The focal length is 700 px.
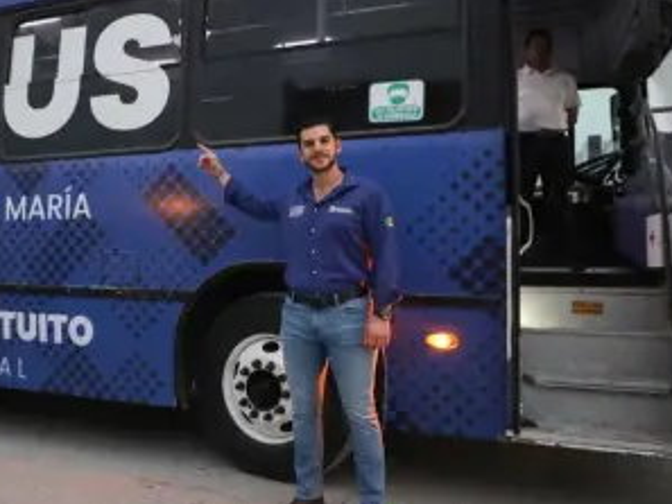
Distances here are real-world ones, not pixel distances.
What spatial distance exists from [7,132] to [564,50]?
14.1 ft

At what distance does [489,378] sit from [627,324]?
906 millimetres

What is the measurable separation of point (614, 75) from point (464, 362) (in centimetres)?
327

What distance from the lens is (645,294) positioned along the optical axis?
4022 millimetres

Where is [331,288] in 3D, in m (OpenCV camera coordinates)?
(-0.03, 0.16, 3.19)

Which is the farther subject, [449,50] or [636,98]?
[636,98]

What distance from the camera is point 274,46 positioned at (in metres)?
3.99

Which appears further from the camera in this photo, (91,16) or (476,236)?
(91,16)

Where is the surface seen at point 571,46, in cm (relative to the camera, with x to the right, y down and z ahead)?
(181, -162, 579)

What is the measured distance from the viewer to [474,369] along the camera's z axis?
362 centimetres

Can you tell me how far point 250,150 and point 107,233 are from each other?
3.52 feet

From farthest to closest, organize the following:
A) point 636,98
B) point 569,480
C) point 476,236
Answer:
point 636,98, point 569,480, point 476,236

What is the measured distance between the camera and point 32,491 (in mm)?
3680

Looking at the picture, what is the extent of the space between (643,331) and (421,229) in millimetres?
1259

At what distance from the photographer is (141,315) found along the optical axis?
415 centimetres

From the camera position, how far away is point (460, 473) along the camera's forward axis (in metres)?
4.40

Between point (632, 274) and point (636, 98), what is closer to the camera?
point (632, 274)

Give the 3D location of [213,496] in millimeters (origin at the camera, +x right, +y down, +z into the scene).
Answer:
(-661, 1304, 3761)

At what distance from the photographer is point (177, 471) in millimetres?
4163

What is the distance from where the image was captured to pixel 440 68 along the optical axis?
3.70m

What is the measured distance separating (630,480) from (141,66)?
12.5 ft

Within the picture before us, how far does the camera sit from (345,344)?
10.6ft

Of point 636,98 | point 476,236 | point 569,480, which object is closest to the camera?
point 476,236
